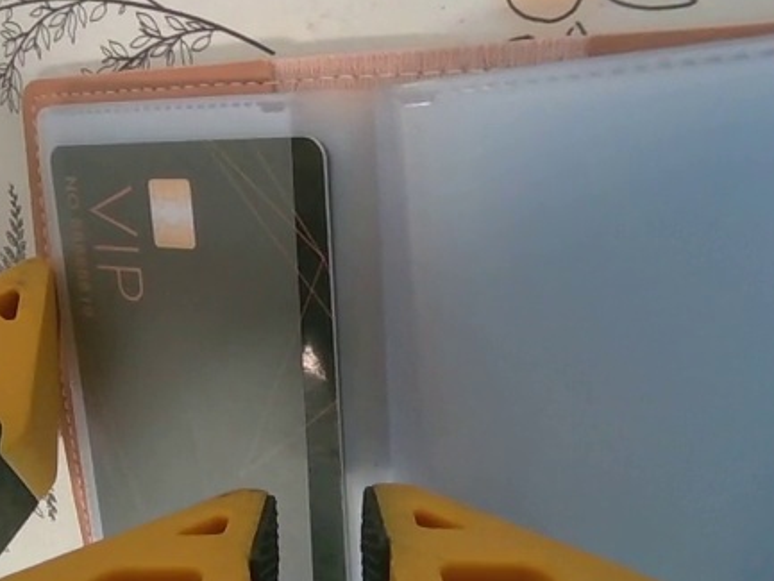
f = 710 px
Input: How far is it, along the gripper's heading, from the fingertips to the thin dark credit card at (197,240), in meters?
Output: 0.032 metres
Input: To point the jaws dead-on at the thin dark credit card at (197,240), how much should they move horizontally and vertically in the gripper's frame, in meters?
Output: left 0.019 metres / up 0.027 metres
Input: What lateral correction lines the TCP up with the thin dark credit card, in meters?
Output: left 0.019 metres
